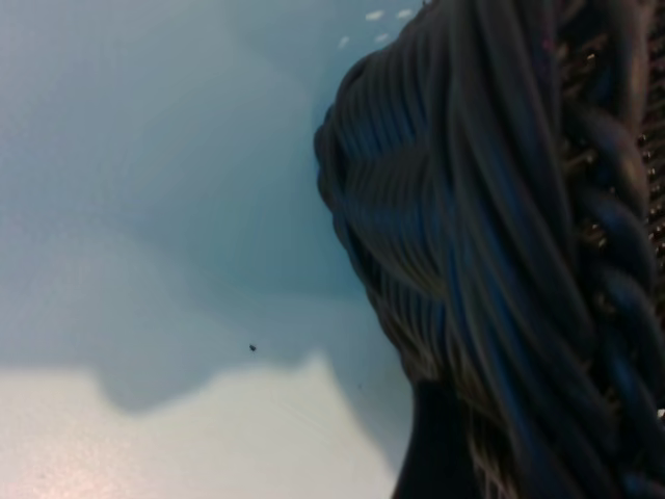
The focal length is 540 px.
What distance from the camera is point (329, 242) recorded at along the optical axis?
0.160 m

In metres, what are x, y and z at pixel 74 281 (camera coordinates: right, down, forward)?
(-0.064, 0.011, 0.130)

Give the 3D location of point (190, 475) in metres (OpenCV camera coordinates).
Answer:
(-0.040, 0.064, 0.144)

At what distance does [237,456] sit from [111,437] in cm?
3.4

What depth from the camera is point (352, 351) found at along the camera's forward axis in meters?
0.165

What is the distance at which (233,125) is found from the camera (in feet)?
0.475

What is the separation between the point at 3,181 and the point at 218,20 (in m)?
0.066

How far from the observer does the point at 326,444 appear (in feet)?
0.532

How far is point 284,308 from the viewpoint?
0.155 meters

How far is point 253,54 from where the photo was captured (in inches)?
5.76

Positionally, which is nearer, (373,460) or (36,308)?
(36,308)

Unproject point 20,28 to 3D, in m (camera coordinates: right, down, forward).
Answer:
(-0.073, -0.047, 0.124)

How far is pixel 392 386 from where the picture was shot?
0.172 meters

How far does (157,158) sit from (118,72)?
0.073 feet

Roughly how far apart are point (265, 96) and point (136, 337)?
7.2cm

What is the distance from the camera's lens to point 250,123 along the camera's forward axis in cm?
14.7

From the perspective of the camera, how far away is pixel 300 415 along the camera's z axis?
0.517 feet

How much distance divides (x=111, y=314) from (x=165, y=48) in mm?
68
